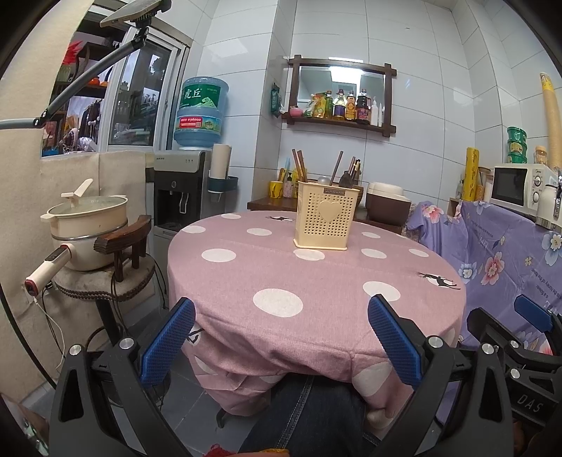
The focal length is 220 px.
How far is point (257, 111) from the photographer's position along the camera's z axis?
104.5 cm

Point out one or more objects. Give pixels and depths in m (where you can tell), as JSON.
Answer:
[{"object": "cream perforated utensil holder", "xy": [327, 219], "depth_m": 0.508}, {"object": "round table", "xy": [316, 281], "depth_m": 0.367}, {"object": "water dispenser", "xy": [183, 183]}, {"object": "cream pot", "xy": [88, 225]}]

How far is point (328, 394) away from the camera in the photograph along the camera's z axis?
0.227 meters

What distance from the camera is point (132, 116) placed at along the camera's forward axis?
0.843m

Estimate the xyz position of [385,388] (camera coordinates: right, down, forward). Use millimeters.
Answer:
(146, 213, 218)

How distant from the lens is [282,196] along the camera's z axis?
1.407 meters

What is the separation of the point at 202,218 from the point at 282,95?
1033 millimetres

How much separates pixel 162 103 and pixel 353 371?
4.621ft

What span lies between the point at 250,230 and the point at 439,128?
151.4cm

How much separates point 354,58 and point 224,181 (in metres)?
1.332

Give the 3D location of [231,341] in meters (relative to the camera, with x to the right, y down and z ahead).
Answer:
(-0.063, 0.133, 0.244)

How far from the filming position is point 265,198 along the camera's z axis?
133.7cm

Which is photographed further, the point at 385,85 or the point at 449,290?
the point at 385,85

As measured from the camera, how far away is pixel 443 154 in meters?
1.133

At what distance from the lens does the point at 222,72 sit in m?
1.024

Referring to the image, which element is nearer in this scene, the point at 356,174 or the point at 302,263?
the point at 302,263

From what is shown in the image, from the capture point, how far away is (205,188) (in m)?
0.996

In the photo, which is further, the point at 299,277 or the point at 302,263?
the point at 302,263
